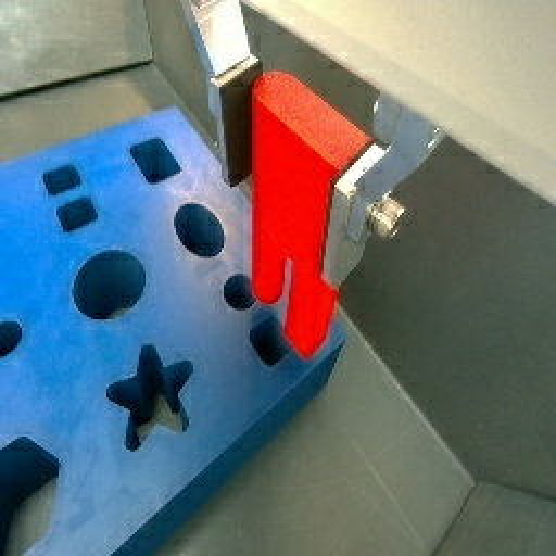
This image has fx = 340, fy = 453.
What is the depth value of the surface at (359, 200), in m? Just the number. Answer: 0.106
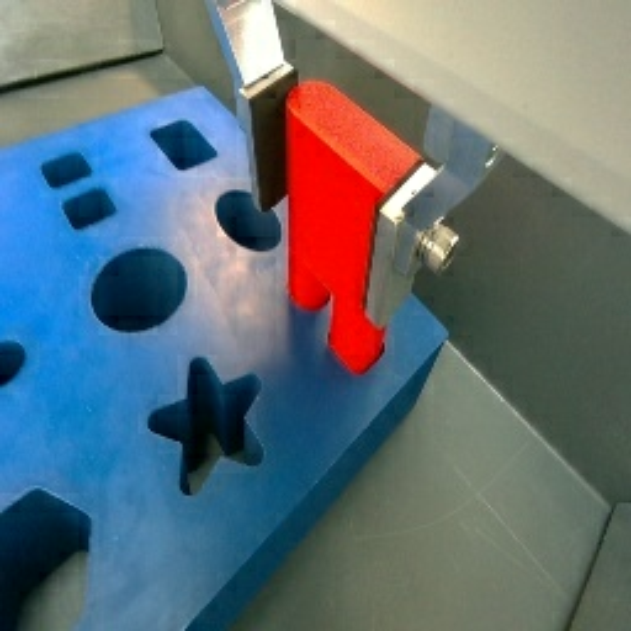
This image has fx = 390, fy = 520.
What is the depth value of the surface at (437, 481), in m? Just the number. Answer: 0.207
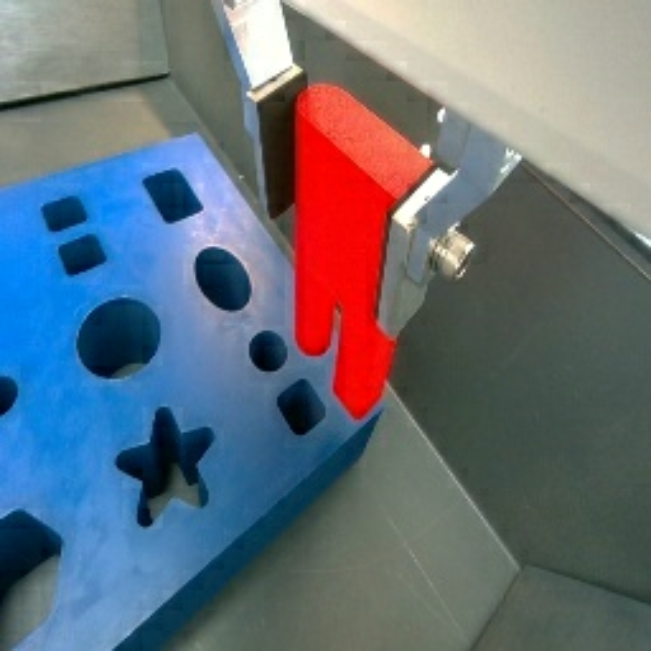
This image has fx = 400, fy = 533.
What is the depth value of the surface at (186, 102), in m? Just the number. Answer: 0.431
